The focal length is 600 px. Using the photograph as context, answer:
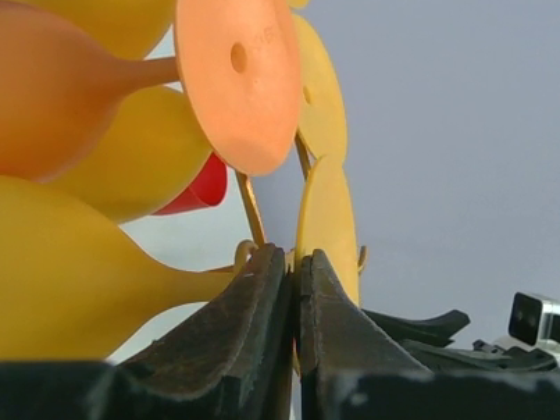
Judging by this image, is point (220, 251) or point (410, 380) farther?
point (220, 251)

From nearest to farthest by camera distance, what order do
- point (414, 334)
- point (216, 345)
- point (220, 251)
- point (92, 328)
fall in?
1. point (216, 345)
2. point (92, 328)
3. point (414, 334)
4. point (220, 251)

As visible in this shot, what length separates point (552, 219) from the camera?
2.781 feet

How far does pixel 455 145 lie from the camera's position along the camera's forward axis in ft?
2.95

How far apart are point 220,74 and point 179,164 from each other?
13.8 cm

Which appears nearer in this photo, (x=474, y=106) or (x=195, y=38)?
(x=195, y=38)

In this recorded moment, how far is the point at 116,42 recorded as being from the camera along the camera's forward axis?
1.053 ft

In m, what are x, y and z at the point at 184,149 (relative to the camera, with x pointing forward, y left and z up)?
(0.303, 0.047, 0.030)

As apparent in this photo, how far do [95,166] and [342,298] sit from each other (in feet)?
0.71

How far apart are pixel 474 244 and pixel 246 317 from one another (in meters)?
0.84

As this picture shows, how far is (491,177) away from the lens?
87.9cm

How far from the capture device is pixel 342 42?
3.177 feet

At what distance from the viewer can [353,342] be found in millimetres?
87

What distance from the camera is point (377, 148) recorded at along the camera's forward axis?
946 mm

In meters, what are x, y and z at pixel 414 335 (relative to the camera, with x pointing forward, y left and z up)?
(0.522, -0.118, -0.109)

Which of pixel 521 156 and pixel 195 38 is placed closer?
pixel 195 38

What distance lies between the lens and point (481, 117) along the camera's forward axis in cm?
88.5

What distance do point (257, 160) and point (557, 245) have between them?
2.567 feet

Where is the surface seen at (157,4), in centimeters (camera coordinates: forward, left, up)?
(31.4, 6.3, 10.7)

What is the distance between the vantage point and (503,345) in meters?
0.51

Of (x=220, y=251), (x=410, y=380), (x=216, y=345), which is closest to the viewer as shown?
(x=410, y=380)

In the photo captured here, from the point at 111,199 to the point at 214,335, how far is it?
0.749 ft

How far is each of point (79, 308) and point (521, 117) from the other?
83.1cm
